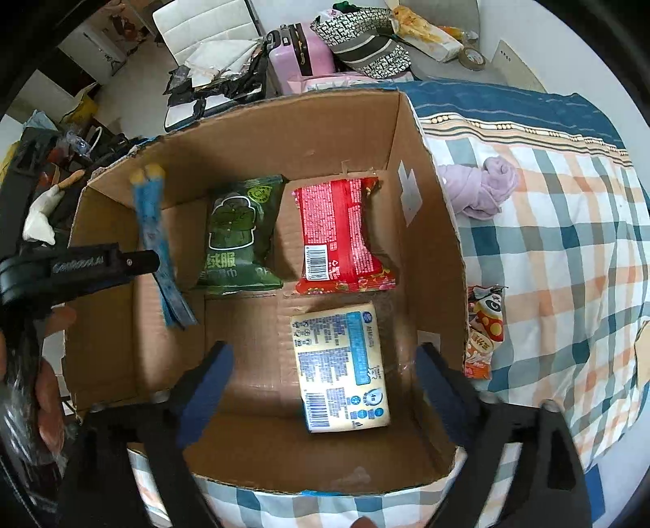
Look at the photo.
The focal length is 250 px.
**Tell me how far into the scene the spot at (191, 80) sits, measured from the camera.**
Around 64.4 cm.

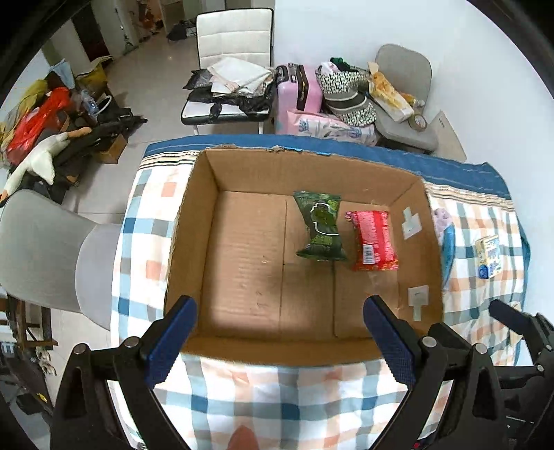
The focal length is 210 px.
**Tell me how far into the scene the spot at (338, 192) sits, measured from the camera.**
Around 33.7 cm.

